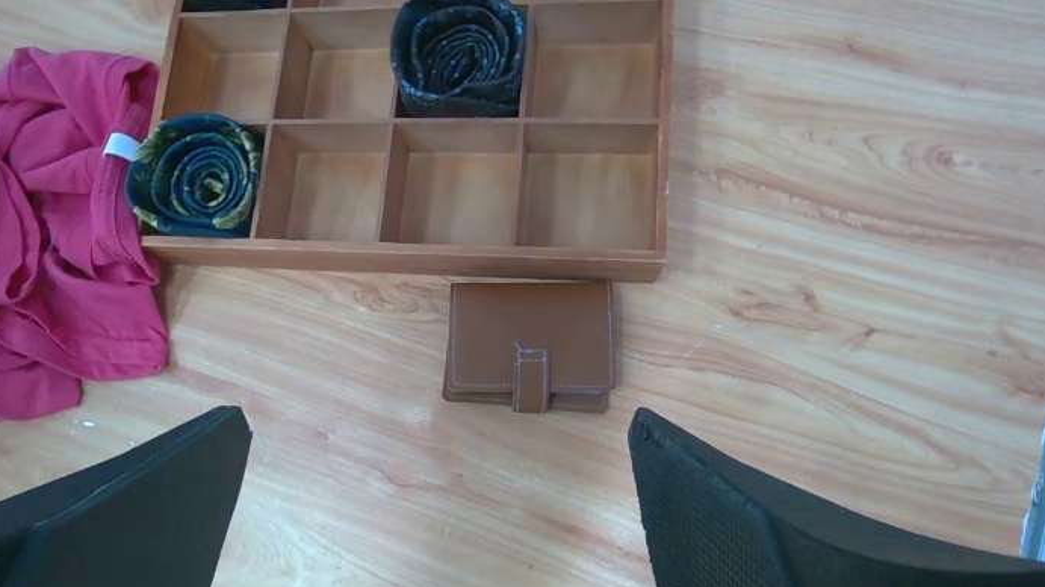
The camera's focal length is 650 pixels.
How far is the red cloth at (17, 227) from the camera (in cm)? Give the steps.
Real size ≈ 26.9 cm
Edges: (11, 60), (25, 418)
Size in the image = √((25 − 11)² + (418 − 60)²) = 358 px
Depth = focal length × real size ÷ size in the image = 650 × 26.9 ÷ 358 = 48.8 cm
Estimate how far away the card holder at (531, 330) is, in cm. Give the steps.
Real size ≈ 10.2 cm
Edges: (448, 347), (613, 347)
Size in the image = 613 − 448 = 165 px
Depth = focal length × real size ÷ size in the image = 650 × 10.2 ÷ 165 = 40.2 cm
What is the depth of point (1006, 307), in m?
0.381
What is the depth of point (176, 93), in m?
0.459
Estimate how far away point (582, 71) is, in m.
0.448
